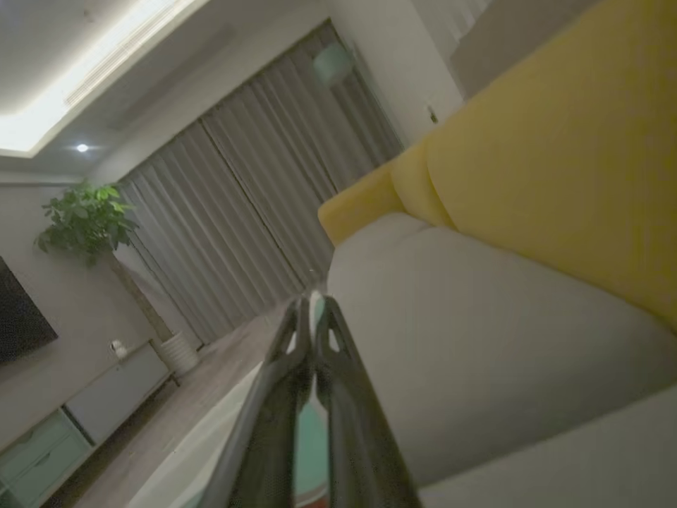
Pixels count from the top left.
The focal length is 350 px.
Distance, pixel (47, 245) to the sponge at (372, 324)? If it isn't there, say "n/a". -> n/a
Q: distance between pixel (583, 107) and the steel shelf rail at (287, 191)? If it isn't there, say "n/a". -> n/a
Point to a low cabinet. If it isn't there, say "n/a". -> (111, 394)
